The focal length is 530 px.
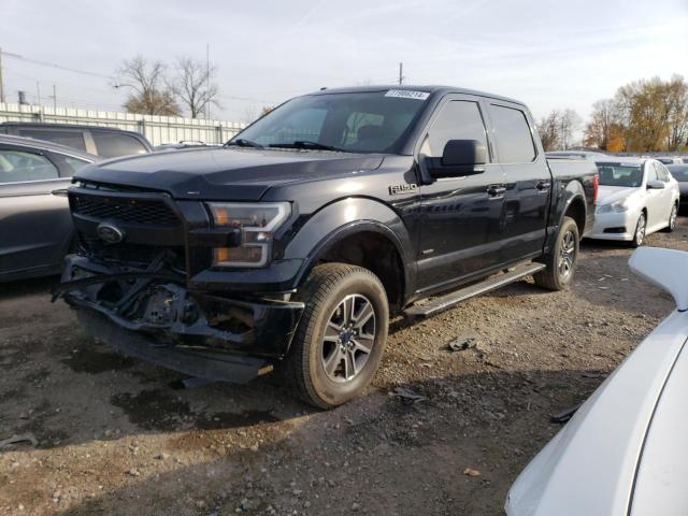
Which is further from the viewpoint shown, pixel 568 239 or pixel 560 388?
pixel 568 239

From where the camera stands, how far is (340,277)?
2.96 metres

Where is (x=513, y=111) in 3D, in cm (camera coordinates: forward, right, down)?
(509, 161, -140)

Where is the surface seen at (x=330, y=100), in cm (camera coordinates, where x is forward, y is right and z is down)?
(426, -11, -125)

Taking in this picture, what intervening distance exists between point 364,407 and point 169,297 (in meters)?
1.33

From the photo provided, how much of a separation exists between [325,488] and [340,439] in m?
0.42

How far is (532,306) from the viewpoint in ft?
18.0

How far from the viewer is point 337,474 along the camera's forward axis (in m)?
2.59

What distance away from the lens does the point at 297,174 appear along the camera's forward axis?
290cm

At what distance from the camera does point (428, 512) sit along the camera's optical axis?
235 centimetres

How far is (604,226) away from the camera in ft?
29.1

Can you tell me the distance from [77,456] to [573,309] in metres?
4.64

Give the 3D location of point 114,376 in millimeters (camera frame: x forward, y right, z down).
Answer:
(3451, -1481, 767)

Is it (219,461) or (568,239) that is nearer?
(219,461)

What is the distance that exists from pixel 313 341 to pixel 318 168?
0.97 meters

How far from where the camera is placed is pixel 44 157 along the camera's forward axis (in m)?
5.25

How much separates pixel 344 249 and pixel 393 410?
3.34 ft

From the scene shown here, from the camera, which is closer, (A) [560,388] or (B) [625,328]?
(A) [560,388]

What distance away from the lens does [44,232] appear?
493 cm

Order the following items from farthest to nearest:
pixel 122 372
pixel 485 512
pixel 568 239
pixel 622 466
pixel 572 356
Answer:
1. pixel 568 239
2. pixel 572 356
3. pixel 122 372
4. pixel 485 512
5. pixel 622 466

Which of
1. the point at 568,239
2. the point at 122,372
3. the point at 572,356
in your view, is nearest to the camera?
the point at 122,372

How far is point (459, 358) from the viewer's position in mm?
4020

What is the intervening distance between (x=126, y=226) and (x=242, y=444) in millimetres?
1311
